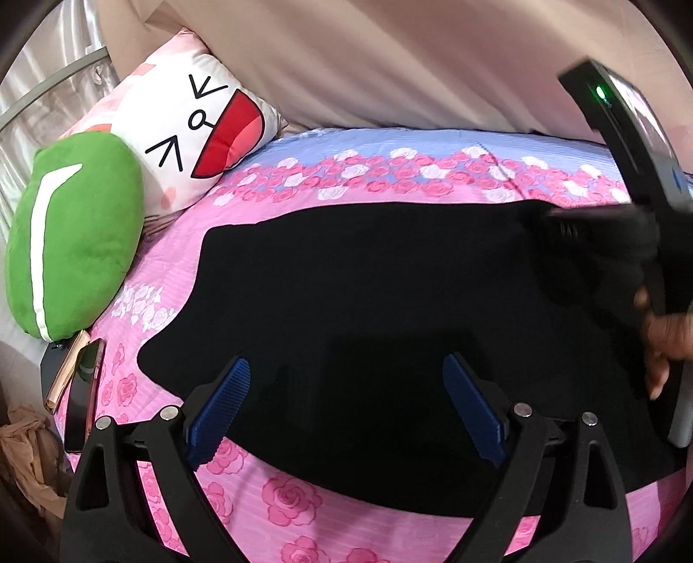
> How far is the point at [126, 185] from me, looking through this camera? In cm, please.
26.4 centimeters
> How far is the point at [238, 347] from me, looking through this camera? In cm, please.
16.4 centimeters
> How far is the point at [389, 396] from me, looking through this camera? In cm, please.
12.9 centimeters
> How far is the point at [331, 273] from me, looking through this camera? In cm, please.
18.1 centimeters
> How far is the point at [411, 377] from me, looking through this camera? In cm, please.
13.2 centimeters
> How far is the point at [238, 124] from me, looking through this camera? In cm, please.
39.2 centimeters
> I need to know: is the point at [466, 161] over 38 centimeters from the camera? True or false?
false
